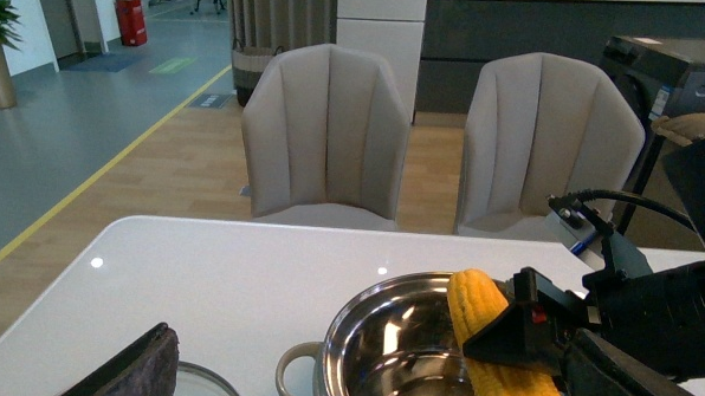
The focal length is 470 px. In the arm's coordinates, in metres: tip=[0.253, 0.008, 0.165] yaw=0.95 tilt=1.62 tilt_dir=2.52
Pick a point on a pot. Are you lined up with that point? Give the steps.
Pot: pixel (337, 361)
Spot straight below the gripper: below the picture
Offset right in the picture ≈ 0.005 m
Offset up in the picture ≈ 0.210 m
Picture right, in the arm's axes = (cos(yaw), sin(yaw)) = (cos(0.95), sin(0.95)) = (0.582, 0.813)
Picture up, in the arm's axes = (-sin(yaw), cos(yaw)) = (-0.813, 0.582)
Move = offset right × picture right + offset up × picture up = 0.005 × (0.582, 0.813) + 0.210 × (-0.813, 0.582) = (-0.168, 0.126) m
New position = tip + move = (0.253, 0.008) + (-0.168, 0.126) = (0.085, 0.134) m
Length of the move = √((-0.168)² + 0.126²) = 0.210 m
Lined up (within 0.02 m)? 0.210 ≥ 0.02, so no
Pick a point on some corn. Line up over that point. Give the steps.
Corn: pixel (517, 388)
Spot straight below the gripper: below the picture
Offset right in the picture ≈ 0.108 m
Offset up in the picture ≈ 0.128 m
Picture right, in the arm's axes = (cos(yaw), sin(yaw)) = (cos(0.95), sin(0.95)) = (0.582, 0.813)
Picture up, in the arm's axes = (-sin(yaw), cos(yaw)) = (-0.813, 0.582)
Move = offset right × picture right + offset up × picture up = 0.108 × (0.582, 0.813) + 0.128 × (-0.813, 0.582) = (-0.041, 0.162) m
New position = tip + move = (0.253, 0.008) + (-0.041, 0.162) = (0.212, 0.170) m
Length of the move = √((-0.041)² + 0.162²) = 0.167 m
Lined up before the move (within 0.02 m)? 0.167 ≥ 0.02, so no
